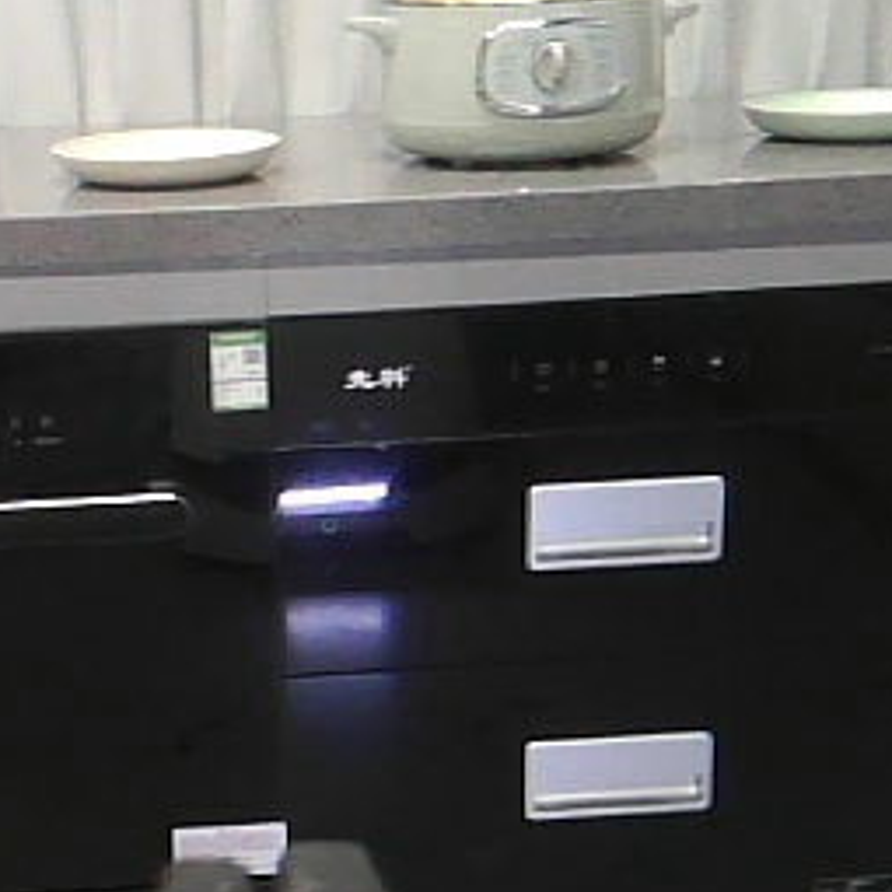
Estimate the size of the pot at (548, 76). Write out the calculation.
True span ~ 22.8 cm
Opposite edges: (385, 84), (661, 72)
Apparent span = sqrt((661 - 385)**2 + (84 - 72)**2) = 276 px
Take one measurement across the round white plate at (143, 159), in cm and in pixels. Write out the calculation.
True span ~ 17.3 cm
Opposite edges: (65, 164), (274, 151)
Apparent span = sqrt((274 - 65)**2 + (164 - 151)**2) = 209 px
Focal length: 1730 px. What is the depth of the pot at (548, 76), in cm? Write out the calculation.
Distance from the camera = focal length * true span / apparent span = 1730 * 22.8 / 276 = 142.9 cm
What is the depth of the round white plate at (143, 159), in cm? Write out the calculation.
Distance from the camera = focal length * true span / apparent span = 1730 * 17.3 / 209 = 143.2 cm
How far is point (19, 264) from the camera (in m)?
1.333
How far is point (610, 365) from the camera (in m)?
1.398
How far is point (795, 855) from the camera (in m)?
1.568
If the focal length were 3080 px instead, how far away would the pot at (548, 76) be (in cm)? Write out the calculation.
Distance from the camera = focal length * true span / apparent span = 3080 * 22.8 / 276 = 254.4 cm
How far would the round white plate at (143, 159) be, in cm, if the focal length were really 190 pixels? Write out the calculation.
Distance from the camera = focal length * true span / apparent span = 190 * 17.3 / 209 = 15.7 cm
